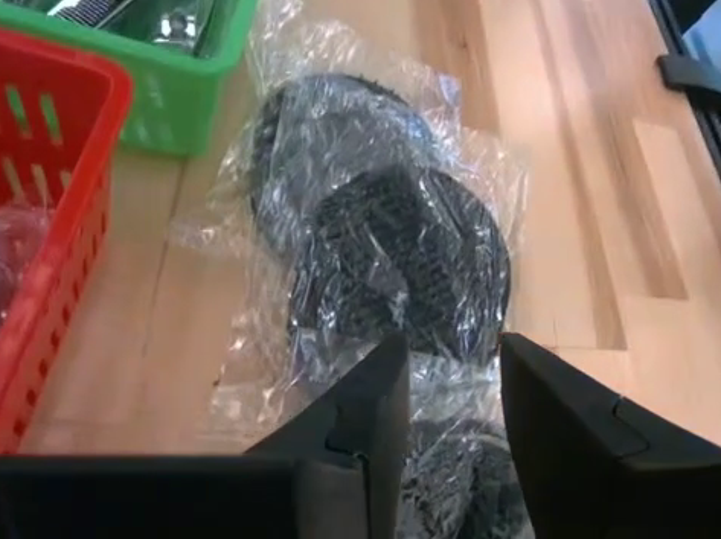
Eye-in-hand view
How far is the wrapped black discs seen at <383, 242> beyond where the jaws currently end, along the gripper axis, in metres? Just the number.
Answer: 0.065
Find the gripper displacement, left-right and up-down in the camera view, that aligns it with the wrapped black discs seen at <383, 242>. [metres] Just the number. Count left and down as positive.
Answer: (0.022, -0.006)
